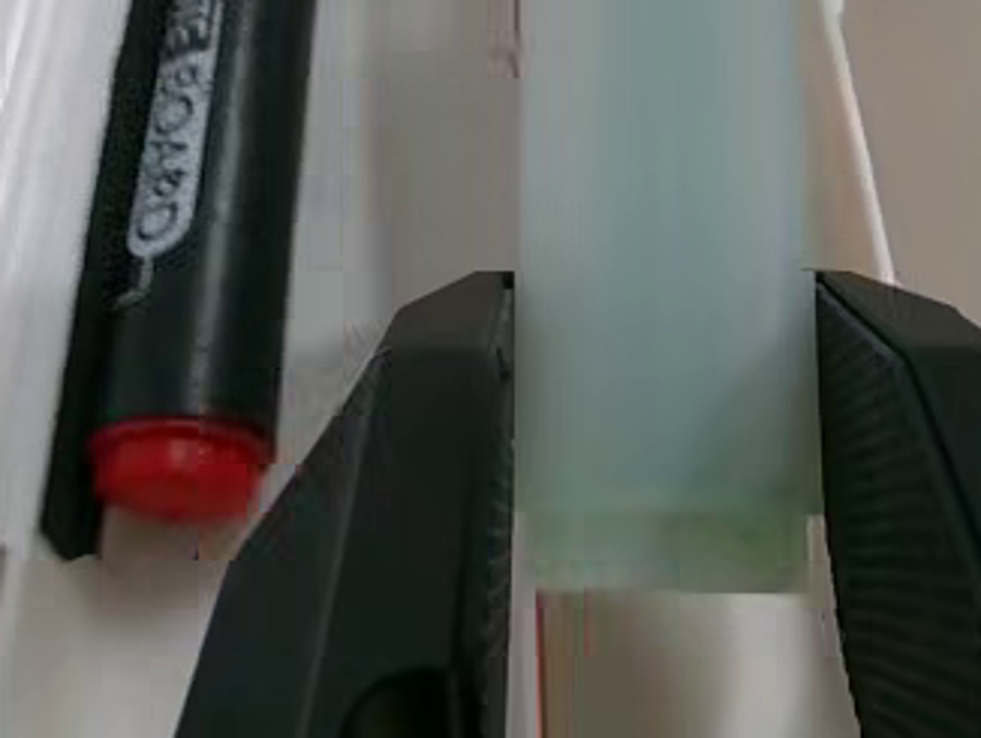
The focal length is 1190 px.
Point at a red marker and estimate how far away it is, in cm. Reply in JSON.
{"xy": [194, 381], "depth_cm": 11.4}
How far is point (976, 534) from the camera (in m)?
0.06
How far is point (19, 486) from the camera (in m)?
0.11
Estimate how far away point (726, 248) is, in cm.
9.3
